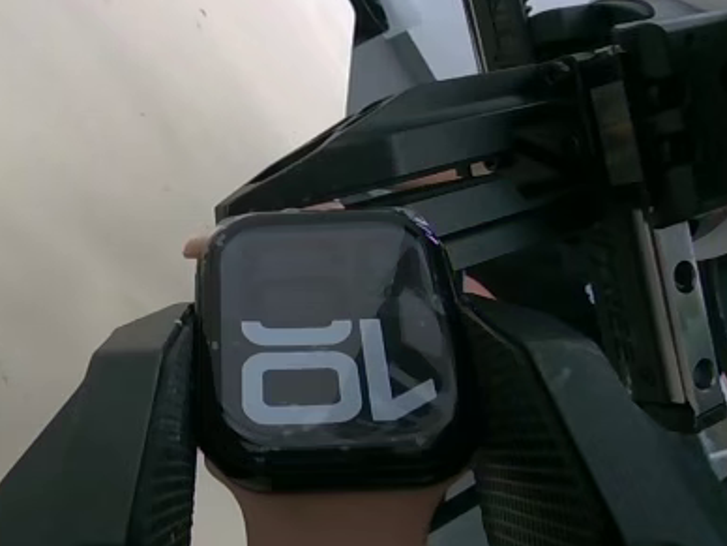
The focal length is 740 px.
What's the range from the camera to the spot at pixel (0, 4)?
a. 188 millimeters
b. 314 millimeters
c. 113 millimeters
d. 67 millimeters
a.
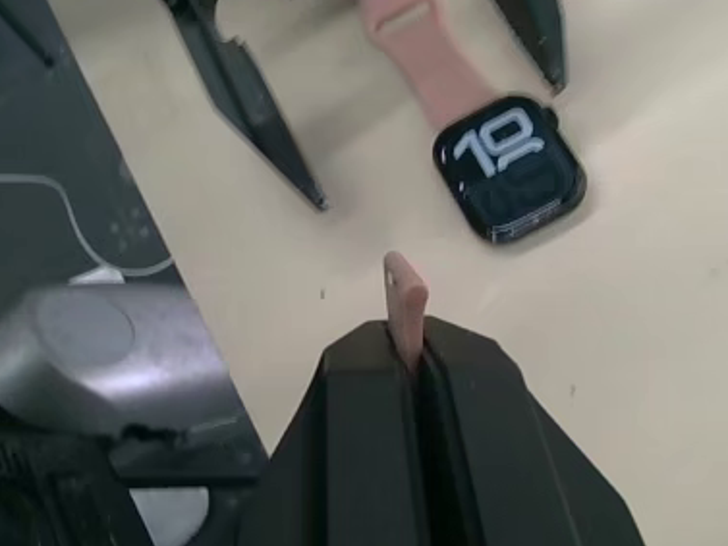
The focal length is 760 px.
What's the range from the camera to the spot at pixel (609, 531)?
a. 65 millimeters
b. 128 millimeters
a.
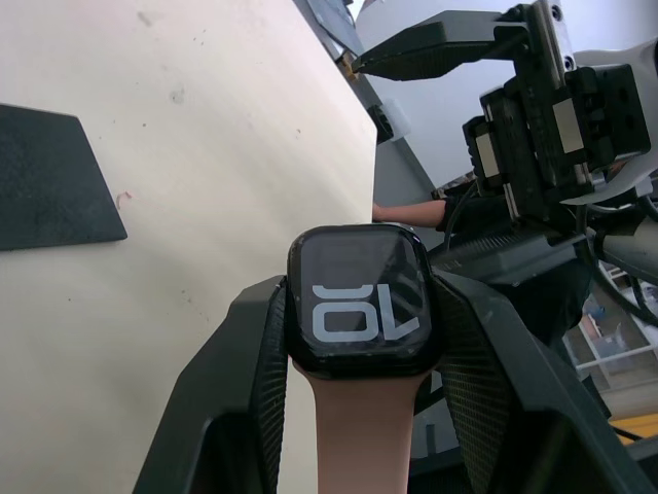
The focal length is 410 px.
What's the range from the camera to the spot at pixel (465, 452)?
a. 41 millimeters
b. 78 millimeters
b.
